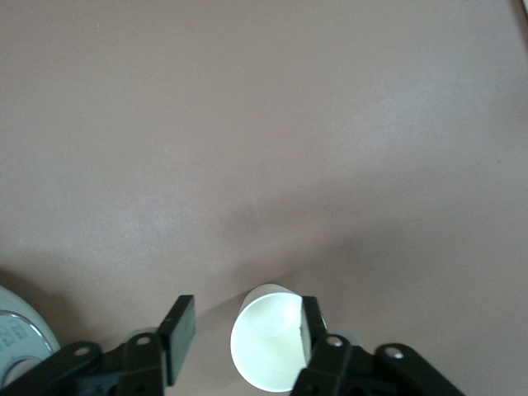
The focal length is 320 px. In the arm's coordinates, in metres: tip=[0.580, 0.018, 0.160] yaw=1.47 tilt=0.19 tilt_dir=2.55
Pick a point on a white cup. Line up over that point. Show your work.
White cup: at (277, 313)
Going straight down, the gripper lands at: (242, 275)
Error right in the image ≈ 0.034 m
Error up in the image ≈ -0.038 m
Image right, in the arm's axes = (cos(yaw), sin(yaw)) = (cos(1.47), sin(1.47)) = (0.101, 0.995)
Image up, in the arm's axes = (-sin(yaw), cos(yaw)) = (-0.995, 0.101)
Move = error right × image right + error up × image up = 0.034 × (0.101, 0.995) + (-0.038) × (-0.995, 0.101) = (0.041, 0.030) m
Goal = tip + move = (0.580, 0.018) + (0.041, 0.030) = (0.621, 0.048) m
Distance to move = √(0.041² + 0.030²) = 0.051 m
Lined up before moving (within 0.02 m)? 0.051 ≥ 0.02, so no
